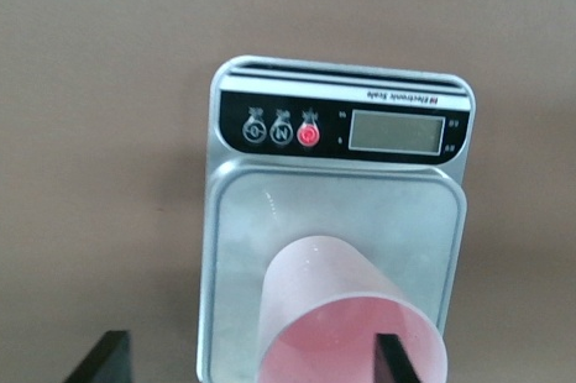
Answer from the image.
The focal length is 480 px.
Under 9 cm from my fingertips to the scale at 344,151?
No
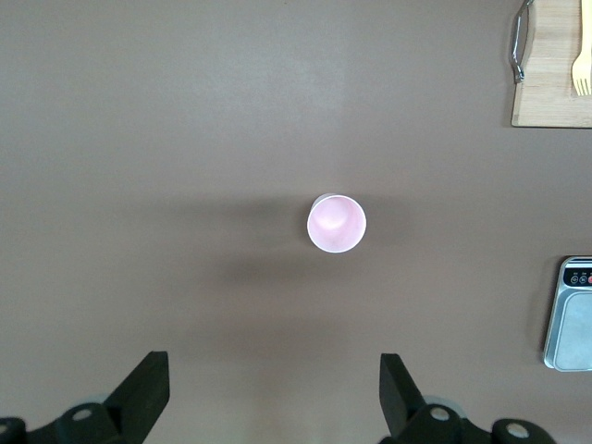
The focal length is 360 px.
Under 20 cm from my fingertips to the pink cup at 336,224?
No
